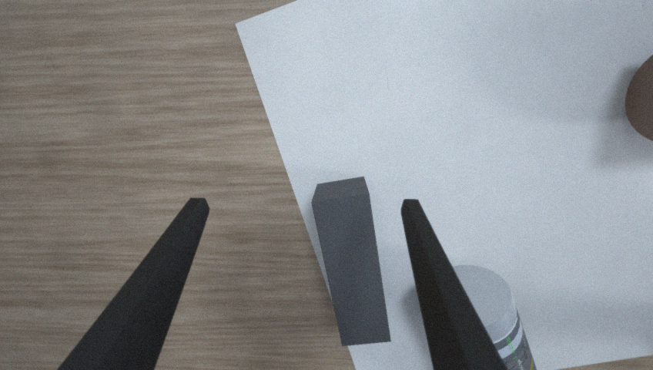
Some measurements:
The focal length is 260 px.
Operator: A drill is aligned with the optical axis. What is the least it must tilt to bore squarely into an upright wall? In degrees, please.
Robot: 73
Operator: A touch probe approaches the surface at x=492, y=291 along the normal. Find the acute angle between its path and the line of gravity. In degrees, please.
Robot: 90
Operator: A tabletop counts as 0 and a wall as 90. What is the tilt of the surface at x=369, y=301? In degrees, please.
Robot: 0
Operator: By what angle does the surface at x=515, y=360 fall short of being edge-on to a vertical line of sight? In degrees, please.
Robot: 66
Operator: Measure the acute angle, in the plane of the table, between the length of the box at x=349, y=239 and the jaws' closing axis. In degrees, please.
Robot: 79
